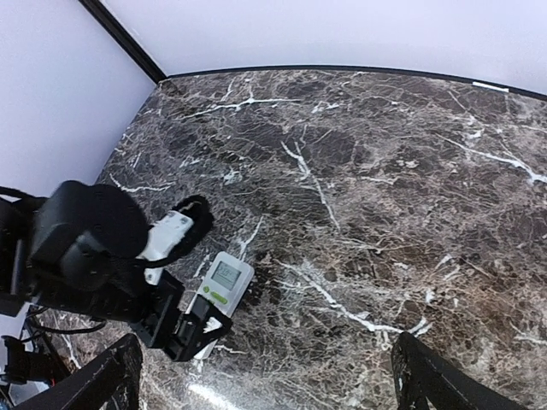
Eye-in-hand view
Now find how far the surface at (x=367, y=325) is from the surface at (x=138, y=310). 23.1 centimetres
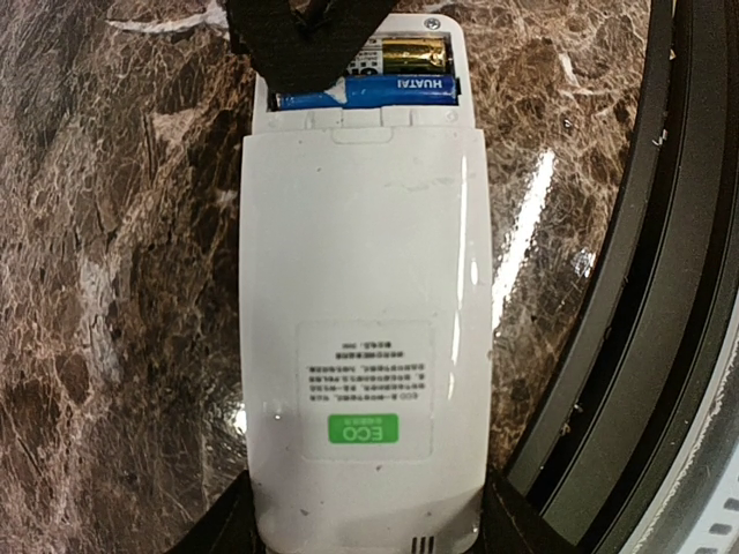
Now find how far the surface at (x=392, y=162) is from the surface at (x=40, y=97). 13.7 centimetres
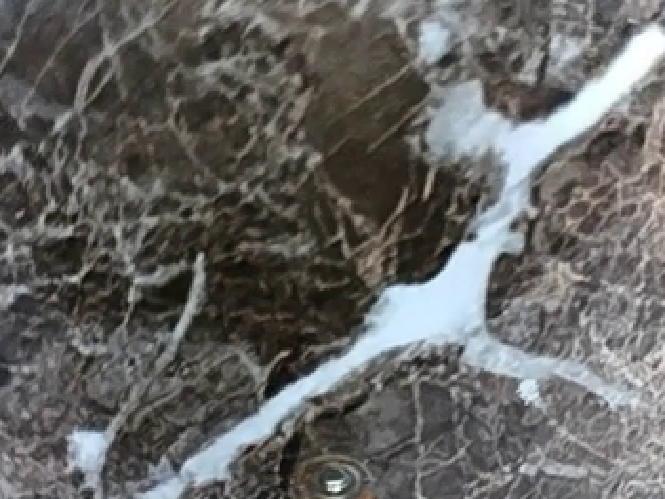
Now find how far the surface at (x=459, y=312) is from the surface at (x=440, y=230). 1.3 centimetres
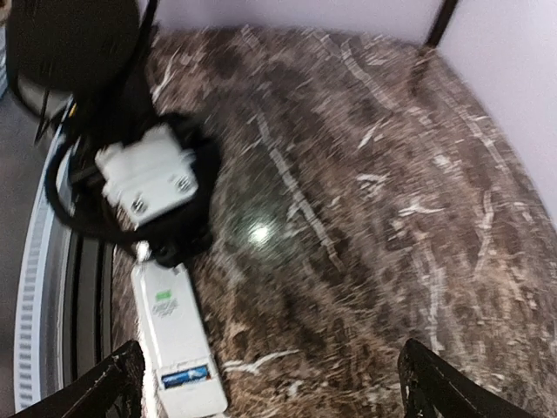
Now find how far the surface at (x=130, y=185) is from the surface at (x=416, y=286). 30.4 centimetres
